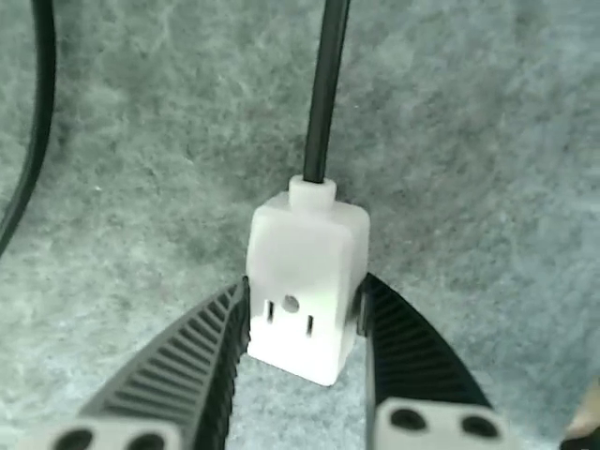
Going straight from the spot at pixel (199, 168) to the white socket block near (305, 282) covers 42 millimeters.
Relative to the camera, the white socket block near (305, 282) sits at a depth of 109 millimeters.
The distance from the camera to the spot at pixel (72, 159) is 109 millimeters.
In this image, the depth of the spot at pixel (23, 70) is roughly 99 millimeters.
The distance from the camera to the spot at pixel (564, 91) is 116 millimeters.
